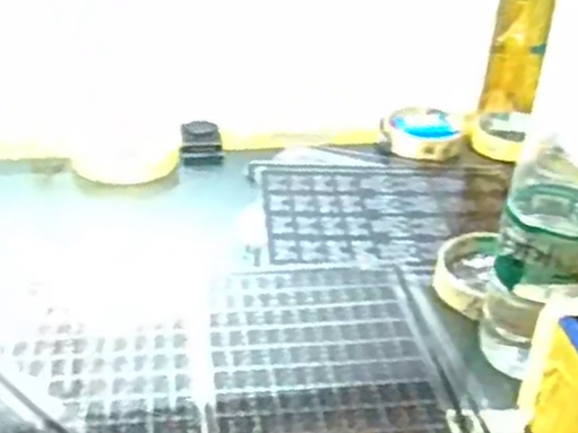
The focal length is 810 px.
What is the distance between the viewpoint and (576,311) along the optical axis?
44.8 cm

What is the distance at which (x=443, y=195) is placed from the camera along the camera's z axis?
74.4cm

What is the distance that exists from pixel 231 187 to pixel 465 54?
1.030 feet

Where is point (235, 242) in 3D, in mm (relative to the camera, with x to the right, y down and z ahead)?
(-42, 21, 652)

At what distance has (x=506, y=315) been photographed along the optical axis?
53.5 cm

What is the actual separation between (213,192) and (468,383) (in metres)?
0.321

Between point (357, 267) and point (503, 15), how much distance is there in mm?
404

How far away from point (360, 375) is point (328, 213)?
8.27 inches

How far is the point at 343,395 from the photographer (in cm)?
49.6

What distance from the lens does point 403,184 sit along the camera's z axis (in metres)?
0.755

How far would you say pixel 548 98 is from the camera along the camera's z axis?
818mm

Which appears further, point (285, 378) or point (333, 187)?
point (333, 187)

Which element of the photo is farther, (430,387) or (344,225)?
(344,225)

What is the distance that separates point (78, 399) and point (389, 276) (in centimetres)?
25.0

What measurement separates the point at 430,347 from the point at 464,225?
18.4cm

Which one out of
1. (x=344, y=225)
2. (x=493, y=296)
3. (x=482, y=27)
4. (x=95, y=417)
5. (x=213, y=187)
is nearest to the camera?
(x=95, y=417)

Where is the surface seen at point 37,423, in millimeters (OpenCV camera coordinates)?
(-144, 119, 464)

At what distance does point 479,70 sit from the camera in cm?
88.6

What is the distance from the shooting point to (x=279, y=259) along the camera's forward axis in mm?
626

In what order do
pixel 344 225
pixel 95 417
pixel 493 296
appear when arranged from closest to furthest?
pixel 95 417
pixel 493 296
pixel 344 225

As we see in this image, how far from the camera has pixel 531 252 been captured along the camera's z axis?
1.551 feet

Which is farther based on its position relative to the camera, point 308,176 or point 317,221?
point 308,176

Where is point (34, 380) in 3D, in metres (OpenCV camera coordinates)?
(-0.155, 0.100, 0.493)
